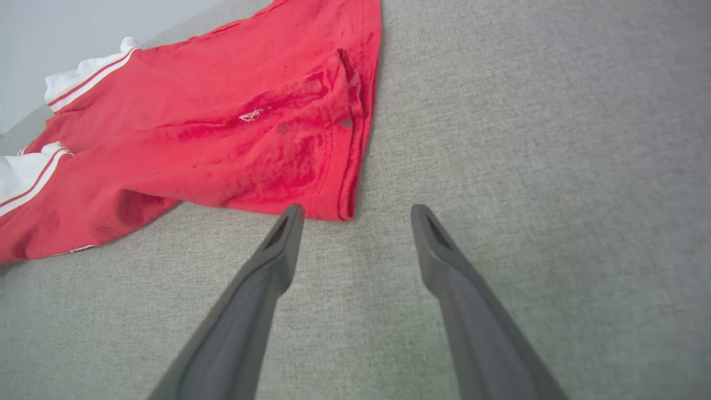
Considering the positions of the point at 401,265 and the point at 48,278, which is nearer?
the point at 401,265

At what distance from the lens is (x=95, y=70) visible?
308mm

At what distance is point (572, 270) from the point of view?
0.11 meters

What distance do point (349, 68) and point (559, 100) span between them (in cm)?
11.8

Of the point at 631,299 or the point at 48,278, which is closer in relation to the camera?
the point at 631,299

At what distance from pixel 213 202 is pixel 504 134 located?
6.68 inches

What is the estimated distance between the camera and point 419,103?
0.528ft

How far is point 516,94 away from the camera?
0.474ft

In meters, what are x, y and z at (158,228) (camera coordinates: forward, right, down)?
(0.191, -0.138, 0.022)

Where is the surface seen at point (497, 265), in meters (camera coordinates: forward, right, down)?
(0.121, 0.065, 0.030)

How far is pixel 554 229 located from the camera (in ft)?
0.39

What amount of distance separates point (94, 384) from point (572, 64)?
0.35 m

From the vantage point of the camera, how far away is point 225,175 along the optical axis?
159 millimetres

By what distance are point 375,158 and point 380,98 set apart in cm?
4.3

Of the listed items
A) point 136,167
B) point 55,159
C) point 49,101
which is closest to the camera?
point 136,167

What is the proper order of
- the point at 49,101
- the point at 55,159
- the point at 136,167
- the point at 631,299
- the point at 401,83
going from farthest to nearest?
the point at 49,101 → the point at 55,159 → the point at 136,167 → the point at 401,83 → the point at 631,299

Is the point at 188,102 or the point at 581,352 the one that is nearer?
the point at 581,352

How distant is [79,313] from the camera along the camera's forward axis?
0.19 metres

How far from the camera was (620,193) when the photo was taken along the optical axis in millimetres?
115

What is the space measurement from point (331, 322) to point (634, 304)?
0.13 m

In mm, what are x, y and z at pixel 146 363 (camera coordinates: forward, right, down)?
(161, -126, 102)

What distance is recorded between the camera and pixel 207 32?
297mm

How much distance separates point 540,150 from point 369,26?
13.9cm
